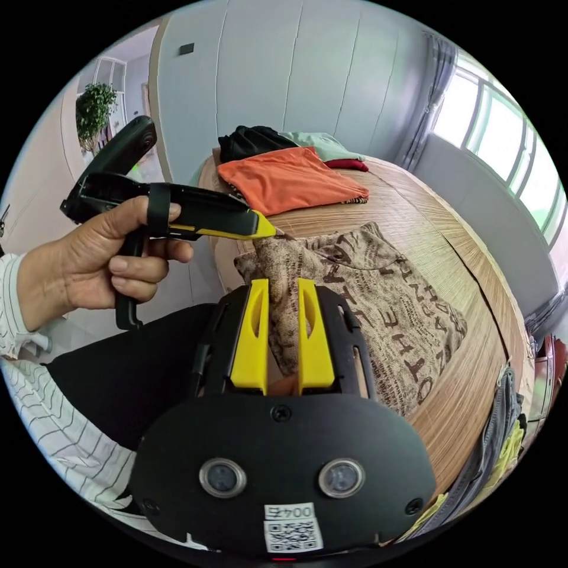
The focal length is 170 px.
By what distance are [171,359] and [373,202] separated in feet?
2.191

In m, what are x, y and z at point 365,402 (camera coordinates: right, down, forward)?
(0.028, 0.040, 0.046)

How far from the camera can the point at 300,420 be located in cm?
4.3

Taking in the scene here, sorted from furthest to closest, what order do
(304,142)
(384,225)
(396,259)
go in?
(304,142), (384,225), (396,259)

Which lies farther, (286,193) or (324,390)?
(286,193)

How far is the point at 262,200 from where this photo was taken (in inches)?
14.04

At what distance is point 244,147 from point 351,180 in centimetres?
41.2

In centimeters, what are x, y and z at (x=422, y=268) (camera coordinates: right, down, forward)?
(36.0, -5.5, 34.7)

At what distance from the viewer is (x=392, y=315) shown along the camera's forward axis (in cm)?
22.6

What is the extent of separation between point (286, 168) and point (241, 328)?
1.767 feet

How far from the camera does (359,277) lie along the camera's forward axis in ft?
0.835

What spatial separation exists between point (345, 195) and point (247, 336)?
0.492 metres

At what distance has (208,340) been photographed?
7.4 centimetres

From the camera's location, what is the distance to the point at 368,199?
0.460 m

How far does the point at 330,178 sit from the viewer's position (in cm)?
45.7

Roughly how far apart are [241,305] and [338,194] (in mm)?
456

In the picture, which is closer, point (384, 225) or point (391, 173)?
point (384, 225)

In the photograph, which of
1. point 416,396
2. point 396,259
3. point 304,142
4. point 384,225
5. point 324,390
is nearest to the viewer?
point 324,390

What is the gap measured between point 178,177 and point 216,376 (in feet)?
5.004

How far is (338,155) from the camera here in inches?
22.79

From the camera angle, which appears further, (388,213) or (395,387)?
(388,213)

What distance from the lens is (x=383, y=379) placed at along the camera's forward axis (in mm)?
161

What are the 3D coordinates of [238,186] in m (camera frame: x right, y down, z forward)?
(-0.124, -0.268, 0.371)
